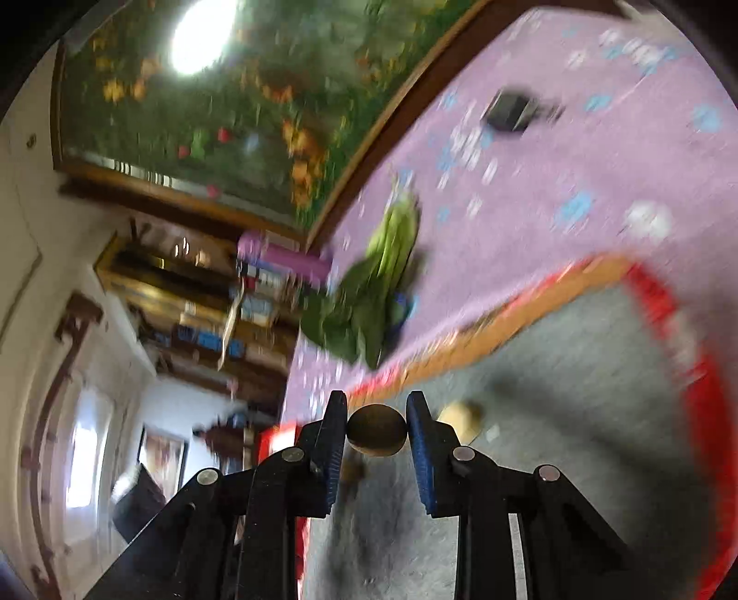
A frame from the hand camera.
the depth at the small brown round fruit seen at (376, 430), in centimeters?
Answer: approx. 10.8 cm
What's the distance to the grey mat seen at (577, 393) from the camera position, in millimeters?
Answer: approx. 105 mm
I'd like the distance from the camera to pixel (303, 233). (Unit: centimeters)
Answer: approx. 159.4 cm
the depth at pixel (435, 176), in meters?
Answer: approx. 0.320 m
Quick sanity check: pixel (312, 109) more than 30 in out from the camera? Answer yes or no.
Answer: yes
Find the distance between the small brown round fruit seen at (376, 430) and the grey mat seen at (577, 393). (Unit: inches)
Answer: approx. 3.7 in
